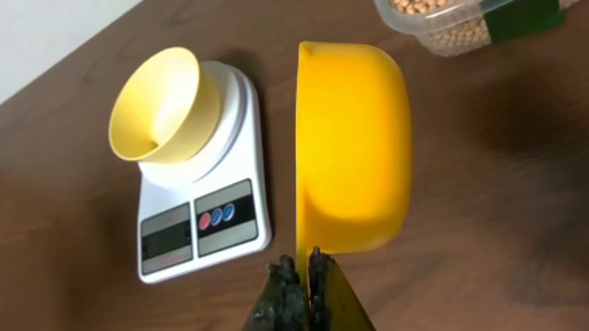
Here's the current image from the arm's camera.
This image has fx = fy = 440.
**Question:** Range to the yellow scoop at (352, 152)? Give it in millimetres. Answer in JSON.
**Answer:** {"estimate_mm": 101}

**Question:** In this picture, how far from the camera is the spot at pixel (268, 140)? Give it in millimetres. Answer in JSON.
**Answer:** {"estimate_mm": 423}

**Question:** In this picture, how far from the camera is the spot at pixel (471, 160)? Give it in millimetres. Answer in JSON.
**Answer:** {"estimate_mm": 308}

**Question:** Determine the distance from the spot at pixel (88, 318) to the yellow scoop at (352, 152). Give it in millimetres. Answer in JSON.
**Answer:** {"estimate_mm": 465}

